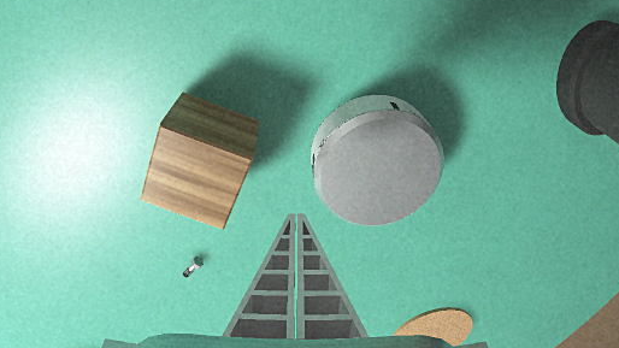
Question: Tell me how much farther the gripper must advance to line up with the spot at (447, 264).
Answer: around 3.3 inches

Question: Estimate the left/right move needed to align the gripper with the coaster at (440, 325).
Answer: 5.9 inches right

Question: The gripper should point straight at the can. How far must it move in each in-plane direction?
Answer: 1.9 inches right, then 0.1 inches up

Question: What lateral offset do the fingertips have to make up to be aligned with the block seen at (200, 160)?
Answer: 2.1 inches left

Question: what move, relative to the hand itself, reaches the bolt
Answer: 3.3 inches left, then 4.4 inches down, then 2.7 inches forward

